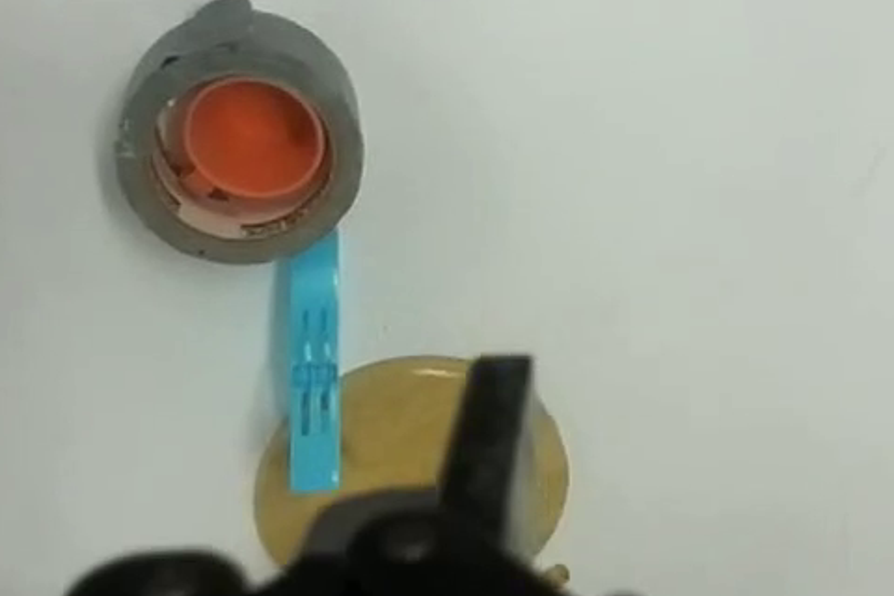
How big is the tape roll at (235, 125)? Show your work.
Physical span ≈ 10.6 cm
Edge pixels: (164, 37), (312, 241)
Apparent span = √((312 - 164)² + (241 - 37)²) = 252 px
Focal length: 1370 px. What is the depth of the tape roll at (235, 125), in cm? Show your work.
Distance = focal length × physical span / apparent span = 1370 × 10.6 / 252 = 57.6 cm
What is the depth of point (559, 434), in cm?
74.6
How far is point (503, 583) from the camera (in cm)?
10.9
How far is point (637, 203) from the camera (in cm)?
69.5
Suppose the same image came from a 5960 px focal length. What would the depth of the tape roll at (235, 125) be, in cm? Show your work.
Distance = focal length × physical span / apparent span = 5960 × 10.6 / 252 = 250.7 cm
